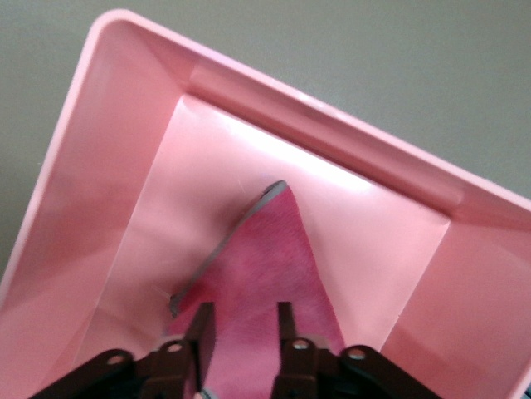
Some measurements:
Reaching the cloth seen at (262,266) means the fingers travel 0.8 cm to the right, 0.6 cm up and 6.6 cm forward.
